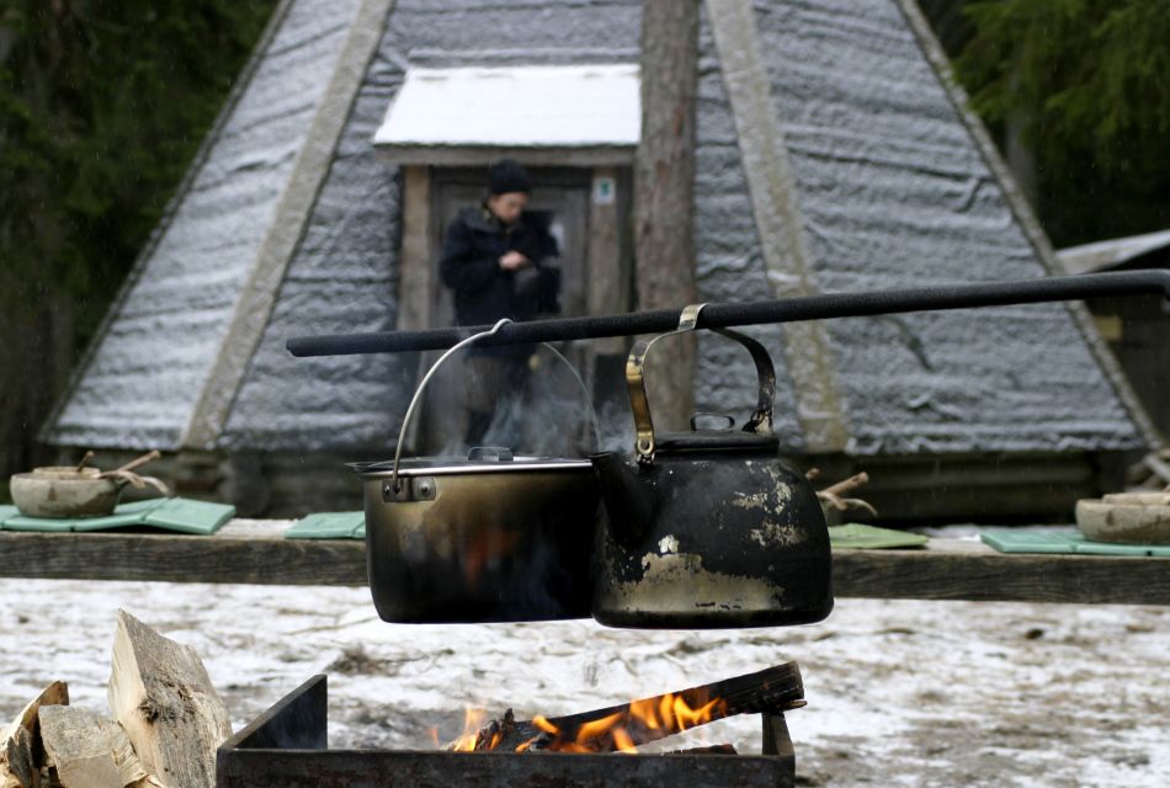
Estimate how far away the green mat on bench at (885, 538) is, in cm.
412.9
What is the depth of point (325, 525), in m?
4.039
